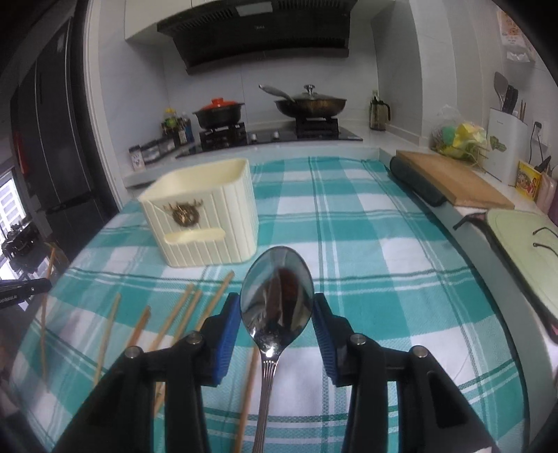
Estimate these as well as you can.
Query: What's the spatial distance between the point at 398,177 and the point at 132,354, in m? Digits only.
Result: 0.609
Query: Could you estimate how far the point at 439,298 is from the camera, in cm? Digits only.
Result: 21.3
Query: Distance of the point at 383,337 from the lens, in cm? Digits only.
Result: 19.3
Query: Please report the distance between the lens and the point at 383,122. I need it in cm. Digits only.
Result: 89.5
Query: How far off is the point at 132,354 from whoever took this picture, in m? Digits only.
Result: 0.061
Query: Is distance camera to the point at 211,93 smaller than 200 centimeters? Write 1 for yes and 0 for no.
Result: 1
